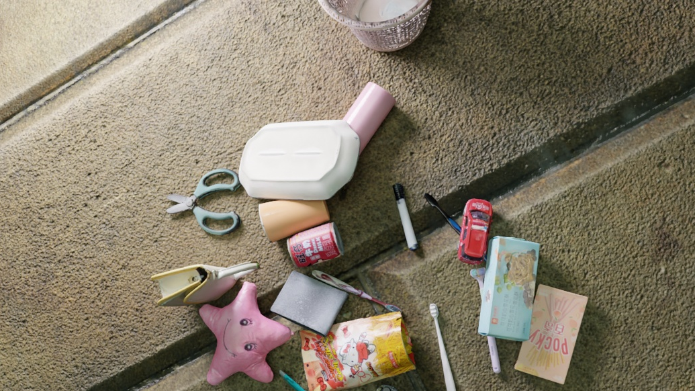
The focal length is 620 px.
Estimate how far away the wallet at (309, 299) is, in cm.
116.2
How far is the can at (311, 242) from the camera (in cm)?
116.1
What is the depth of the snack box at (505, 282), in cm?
107.3
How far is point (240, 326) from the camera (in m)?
1.134
